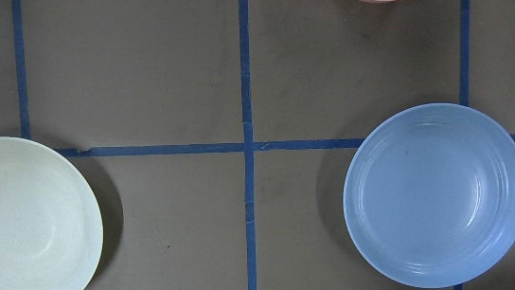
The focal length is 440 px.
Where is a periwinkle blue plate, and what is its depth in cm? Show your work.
Pixel: (435, 195)
Edges: (436, 103), (436, 288)
Apparent span = 288 - 103 = 185 px
Actual span ≈ 20.1 cm
Distance from the camera = focal length * actual span / apparent span = 440 * 20.1 / 185 = 47.8 cm
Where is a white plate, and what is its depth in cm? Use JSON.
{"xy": [17, 226], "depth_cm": 49.7}
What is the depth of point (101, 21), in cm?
47.7
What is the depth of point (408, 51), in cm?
48.1
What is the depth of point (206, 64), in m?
0.482
